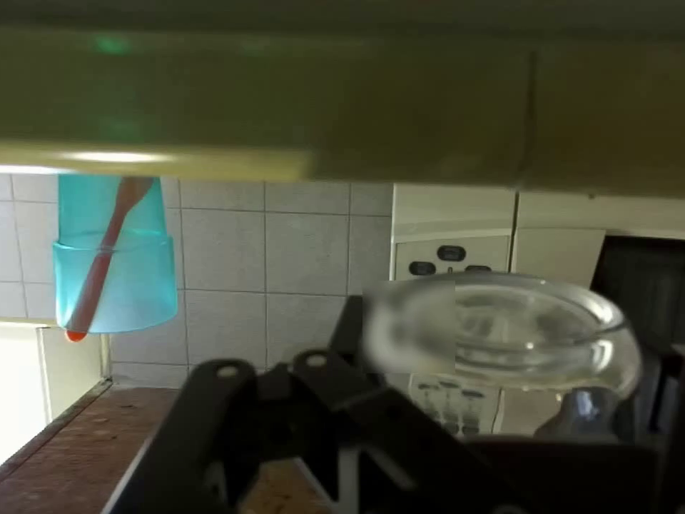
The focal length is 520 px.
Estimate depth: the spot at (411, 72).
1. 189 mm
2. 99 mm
2. 99 mm
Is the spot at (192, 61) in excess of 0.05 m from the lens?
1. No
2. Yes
2. Yes
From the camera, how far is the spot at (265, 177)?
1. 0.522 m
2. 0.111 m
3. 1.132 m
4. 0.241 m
2. 0.111 m
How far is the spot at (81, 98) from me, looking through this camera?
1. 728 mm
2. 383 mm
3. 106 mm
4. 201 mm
3. 106 mm
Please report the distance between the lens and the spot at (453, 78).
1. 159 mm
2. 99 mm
2. 99 mm
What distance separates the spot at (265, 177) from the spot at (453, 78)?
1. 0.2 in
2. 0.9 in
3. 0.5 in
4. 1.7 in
4. 1.7 in
